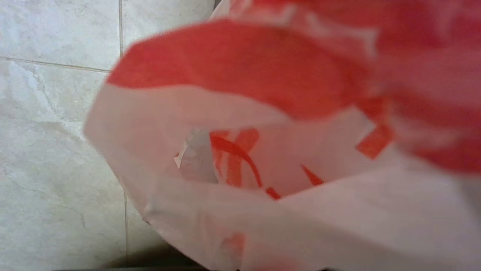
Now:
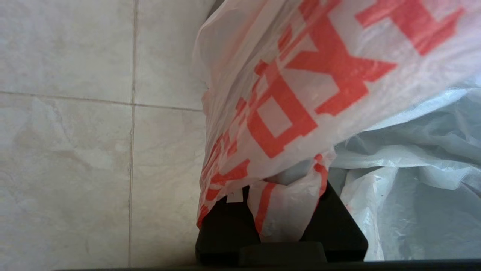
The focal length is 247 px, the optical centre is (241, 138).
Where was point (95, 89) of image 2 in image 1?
[78, 54]
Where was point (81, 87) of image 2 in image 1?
[62, 51]
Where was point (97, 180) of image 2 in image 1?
[88, 154]
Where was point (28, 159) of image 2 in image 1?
[12, 130]
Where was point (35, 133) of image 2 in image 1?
[17, 102]
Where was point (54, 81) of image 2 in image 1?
[31, 43]
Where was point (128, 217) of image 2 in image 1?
[123, 193]
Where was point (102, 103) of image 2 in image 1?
[88, 71]
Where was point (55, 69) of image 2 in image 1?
[30, 29]
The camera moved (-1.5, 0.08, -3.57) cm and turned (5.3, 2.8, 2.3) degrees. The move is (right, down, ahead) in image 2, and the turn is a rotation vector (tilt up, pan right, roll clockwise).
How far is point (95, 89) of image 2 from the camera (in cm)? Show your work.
Match in image 1: (78, 54)
Lens distortion: small
Corrected for the turn = (78, 54) rotated by (-5.3, -2.8, -2.3) degrees = (62, 83)
Shift in x = 62 − 95 = -33 px
Pixels from centre = 62 − 241 = -179 px
Depth = (focal length × move right − pixels from centre × move ahead) ÷ shift = (247 × (-1.5) − (-179) × (-3.57)) ÷ (-33) = (-370.5 − 639.03) ÷ (-33) = -1009.53 ÷ (-33) = 30.6 cm
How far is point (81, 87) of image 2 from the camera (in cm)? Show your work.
Match in image 1: (62, 51)
Lens distortion: small
Corrected for the turn = (62, 51) rotated by (-5.3, -2.8, -2.3) degrees = (45, 81)
Shift in x = 45 − 81 = -36 px
Pixels from centre = 45 − 241 = -196 px
Depth = (focal length × move right − pixels from centre × move ahead) ÷ shift = (247 × (-1.5) − (-196) × (-3.57)) ÷ (-36) = (-370.5 − 699.72) ÷ (-36) = -1070.22 ÷ (-36) = 29.7 cm
